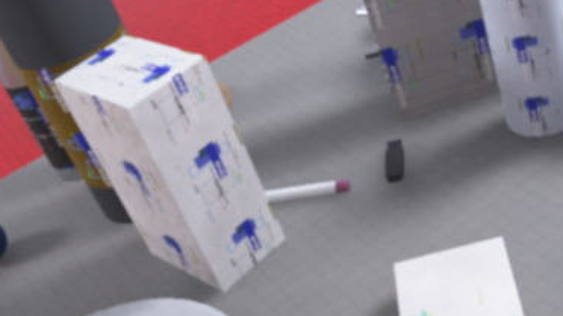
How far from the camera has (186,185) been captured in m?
0.631

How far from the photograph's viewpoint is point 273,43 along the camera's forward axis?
3.254 ft

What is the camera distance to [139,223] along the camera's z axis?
2.358ft

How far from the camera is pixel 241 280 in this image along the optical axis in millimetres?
680

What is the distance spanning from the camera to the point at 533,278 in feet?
1.895

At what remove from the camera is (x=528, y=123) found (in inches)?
27.03

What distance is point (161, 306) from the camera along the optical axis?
2.145 ft

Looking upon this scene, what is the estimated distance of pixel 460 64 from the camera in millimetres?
755
